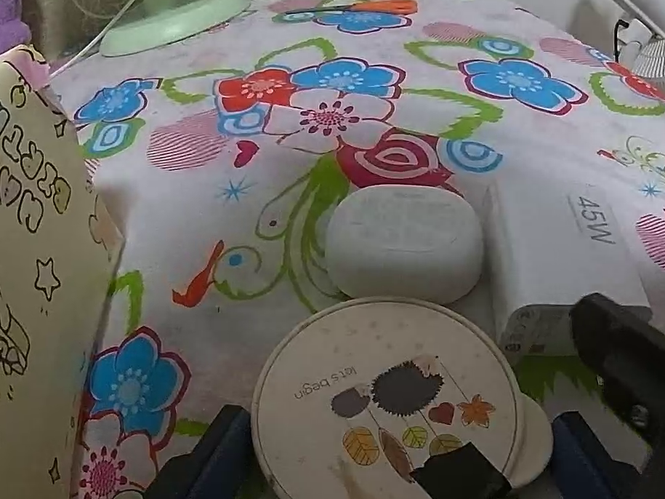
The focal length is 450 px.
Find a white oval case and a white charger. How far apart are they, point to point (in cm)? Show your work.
White oval case: pixel (404, 254), depth ≈ 13.6 cm
White charger: pixel (560, 265), depth ≈ 12.5 cm
Gap in the image plane ≈ 4.6 cm
Depth gap = 13.6 − 12.5 = 1.1 cm
Total distance = √(gap in the image plane² + depth gap²) = √(4.6² + 1.1²) = 4.7 cm
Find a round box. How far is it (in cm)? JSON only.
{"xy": [386, 425], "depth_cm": 11.1}
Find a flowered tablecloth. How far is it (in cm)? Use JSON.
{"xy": [466, 90], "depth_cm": 24.5}
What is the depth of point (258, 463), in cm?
11.3
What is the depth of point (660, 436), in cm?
6.3
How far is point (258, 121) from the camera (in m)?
0.22
